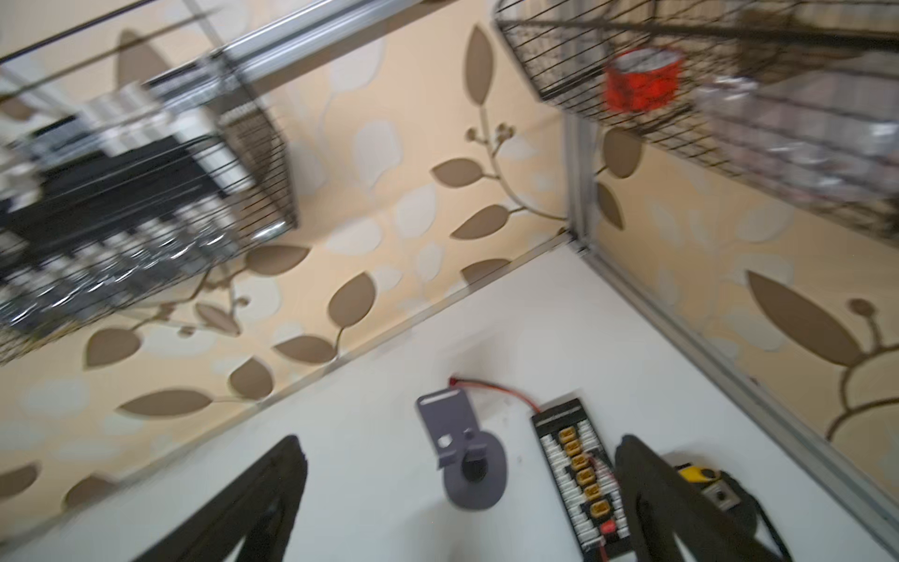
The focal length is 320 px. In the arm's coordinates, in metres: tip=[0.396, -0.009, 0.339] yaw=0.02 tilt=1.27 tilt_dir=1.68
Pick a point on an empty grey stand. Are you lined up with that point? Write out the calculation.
Empty grey stand: pixel (461, 453)
Going straight down, the gripper lands: below the picture
Gap right in the picture: about -0.078 m
Gap up in the picture: about 0.086 m
Picture right, in the arm's axes = (cos(yaw), sin(yaw)) = (cos(0.02), sin(0.02)) = (1.000, 0.020)
Picture up, in the arm's axes = (-sin(yaw), cos(yaw)) = (-0.020, 1.000)
Move = gap right * picture right + gap up * picture up = -0.078 * (1.000, 0.020) + 0.086 * (-0.020, 1.000) = (-0.080, 0.084) m
New position = tip + move = (0.396, -0.009) + (-0.080, 0.084) = (0.316, 0.075) m
Length of the move = sqrt((-0.080)^2 + 0.084^2) = 0.116 m
Lined up (within 0.02 m)? 0.116 >= 0.02, so no
